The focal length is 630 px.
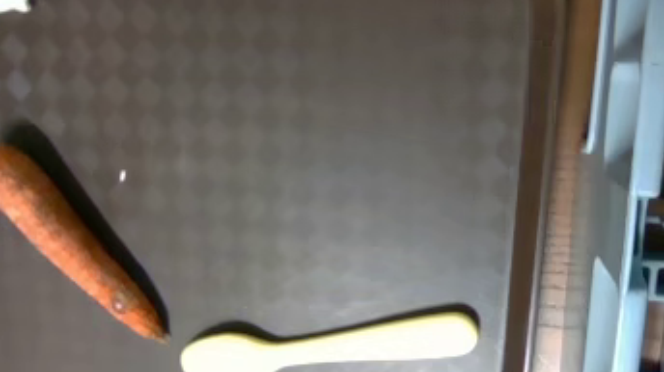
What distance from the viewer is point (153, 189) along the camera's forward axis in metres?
0.334

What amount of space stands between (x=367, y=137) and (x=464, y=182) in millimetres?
50

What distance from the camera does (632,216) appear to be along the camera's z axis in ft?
0.580

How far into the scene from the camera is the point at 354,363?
12.65 inches

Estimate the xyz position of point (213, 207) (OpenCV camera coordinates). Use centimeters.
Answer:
(-5.8, 1.1, 32.7)

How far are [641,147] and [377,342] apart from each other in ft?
0.584

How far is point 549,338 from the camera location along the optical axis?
0.949 ft

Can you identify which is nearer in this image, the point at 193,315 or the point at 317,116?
the point at 317,116

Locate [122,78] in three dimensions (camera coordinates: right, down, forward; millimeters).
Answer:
(-100, -52, 327)

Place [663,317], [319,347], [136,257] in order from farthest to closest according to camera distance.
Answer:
1. [136,257]
2. [319,347]
3. [663,317]

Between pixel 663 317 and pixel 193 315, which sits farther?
pixel 193 315

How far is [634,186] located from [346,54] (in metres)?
0.154

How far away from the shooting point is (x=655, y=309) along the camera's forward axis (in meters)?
0.271

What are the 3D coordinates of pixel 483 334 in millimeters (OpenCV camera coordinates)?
(75, 73, 298)

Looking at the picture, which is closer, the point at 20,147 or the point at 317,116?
the point at 317,116

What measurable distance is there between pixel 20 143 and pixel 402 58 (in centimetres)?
20.5

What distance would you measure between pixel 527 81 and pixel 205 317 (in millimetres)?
204

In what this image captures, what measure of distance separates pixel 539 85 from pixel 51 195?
243 millimetres

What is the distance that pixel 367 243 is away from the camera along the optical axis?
307mm

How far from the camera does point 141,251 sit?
343 millimetres

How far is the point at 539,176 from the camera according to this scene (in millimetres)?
275

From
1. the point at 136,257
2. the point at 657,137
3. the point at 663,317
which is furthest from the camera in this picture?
the point at 136,257

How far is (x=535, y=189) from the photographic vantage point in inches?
10.91
